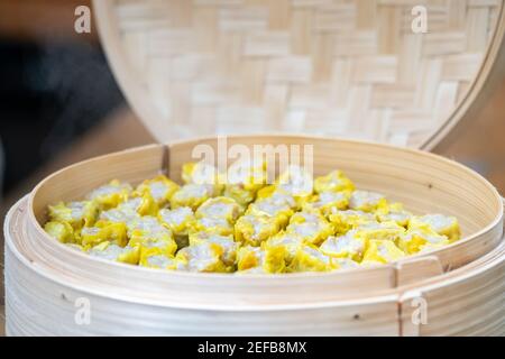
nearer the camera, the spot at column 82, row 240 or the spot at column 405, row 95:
the spot at column 82, row 240
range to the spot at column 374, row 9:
105 cm
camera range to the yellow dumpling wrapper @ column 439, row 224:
84 cm
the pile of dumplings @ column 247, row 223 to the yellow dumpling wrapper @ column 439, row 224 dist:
15 cm
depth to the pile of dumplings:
84 cm
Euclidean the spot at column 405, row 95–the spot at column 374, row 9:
9 cm
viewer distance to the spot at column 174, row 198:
92 cm
